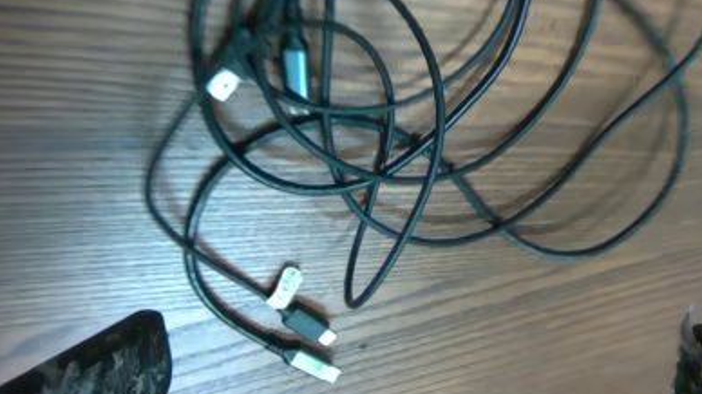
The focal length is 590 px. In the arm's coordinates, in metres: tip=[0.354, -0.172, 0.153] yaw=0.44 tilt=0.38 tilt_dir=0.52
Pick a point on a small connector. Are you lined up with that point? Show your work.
Small connector: at (304, 322)
Where the gripper would land: (281, 68)
Gap right in the image ~ -0.001 m
Gap up in the image ~ -0.132 m
Image right, in the arm's axes = (cos(yaw), sin(yaw)) = (cos(0.44), sin(0.44)) = (0.905, 0.426)
Image up, in the arm's axes = (-sin(yaw), cos(yaw)) = (-0.426, 0.905)
Move = gap right * image right + gap up * image up = -0.001 * (0.905, 0.426) + (-0.132) * (-0.426, 0.905) = (0.055, -0.120) m
New position = tip + move = (0.354, -0.172) + (0.055, -0.120) = (0.409, -0.292) m
Distance to move = sqrt(0.055**2 + (-0.120)**2) = 0.132 m
Lined up (within 0.02 m)? 0.132 >= 0.02, so no
